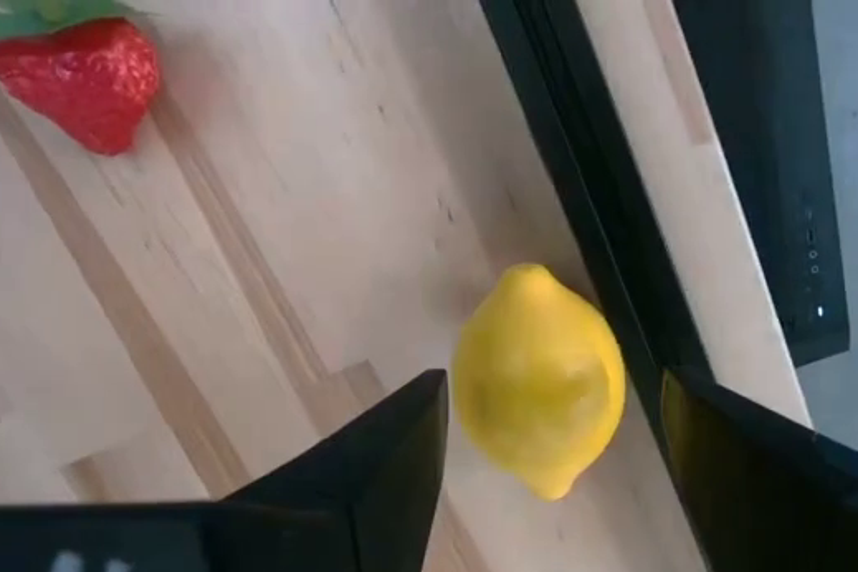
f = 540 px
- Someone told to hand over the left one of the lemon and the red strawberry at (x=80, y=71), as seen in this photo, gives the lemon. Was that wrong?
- Yes
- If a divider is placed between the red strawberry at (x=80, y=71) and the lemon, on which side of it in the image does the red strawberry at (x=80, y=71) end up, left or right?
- Left
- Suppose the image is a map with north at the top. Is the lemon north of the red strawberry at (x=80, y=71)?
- No
